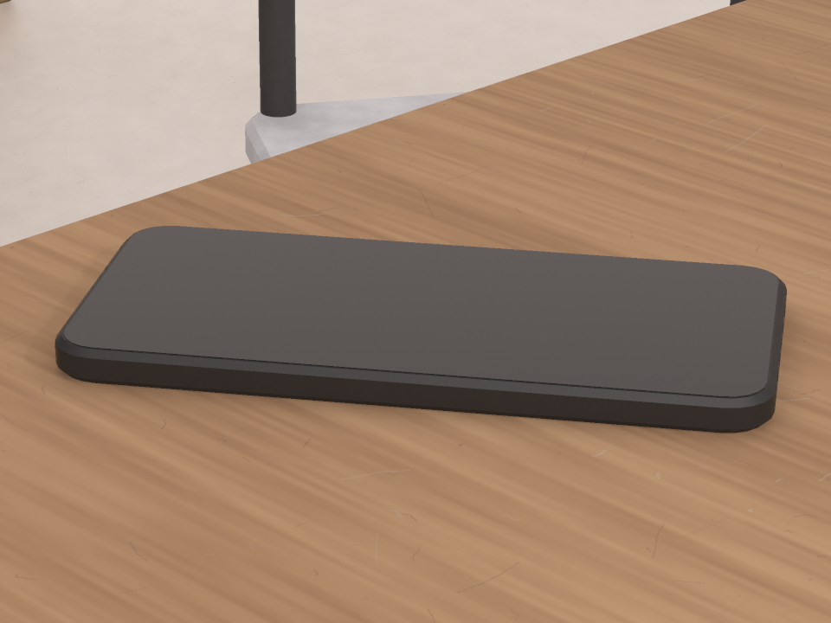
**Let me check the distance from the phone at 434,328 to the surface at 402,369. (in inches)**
0.9 inches

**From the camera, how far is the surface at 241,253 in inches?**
24.3 inches

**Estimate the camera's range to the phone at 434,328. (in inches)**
22.8 inches

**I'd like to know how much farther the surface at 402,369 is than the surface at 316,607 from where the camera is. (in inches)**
3.0 inches

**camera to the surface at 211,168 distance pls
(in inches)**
127.5 inches

